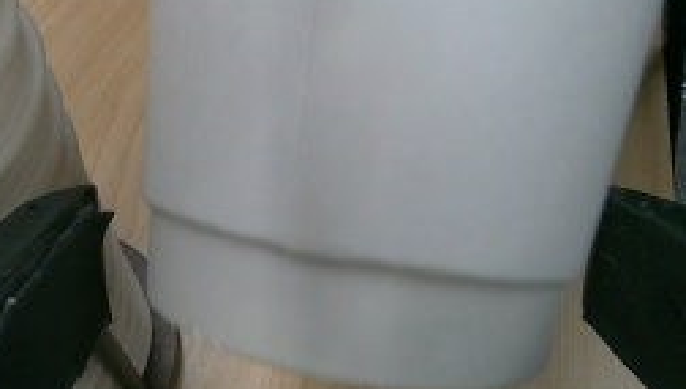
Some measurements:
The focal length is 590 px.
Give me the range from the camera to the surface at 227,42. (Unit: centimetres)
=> about 8.4 cm
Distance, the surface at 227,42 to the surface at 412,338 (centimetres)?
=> about 5.3 cm
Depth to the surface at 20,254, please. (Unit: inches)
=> about 2.8 in
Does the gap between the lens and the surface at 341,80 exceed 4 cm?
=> yep
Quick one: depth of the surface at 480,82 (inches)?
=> about 3.2 in
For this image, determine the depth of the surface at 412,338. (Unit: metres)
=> about 0.093 m
